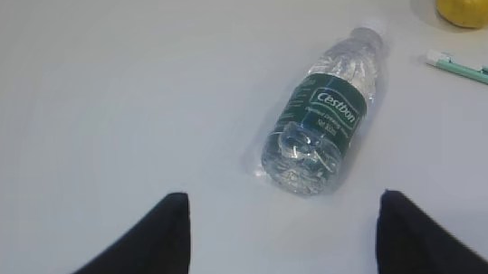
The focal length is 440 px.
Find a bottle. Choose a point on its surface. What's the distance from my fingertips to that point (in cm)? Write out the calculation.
Where the fingertips would meet: pixel (283, 223), depth: about 12.0 cm
Bottle: pixel (305, 148), depth: about 32.5 cm
Forward = object depth - fingertip depth = 32.5 - 12.0 = 20.5 cm
Right of the fingertips: about 2.0 cm
Down from the fingertips: about -0.1 cm
Distance = sqrt(forward^2 + right^2 + down^2) = sqrt(20.5^2 + 2.0^2 + (-0.1)^2) = 20.6 cm
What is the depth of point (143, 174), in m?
0.385
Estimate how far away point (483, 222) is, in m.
0.340
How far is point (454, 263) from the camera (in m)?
0.083
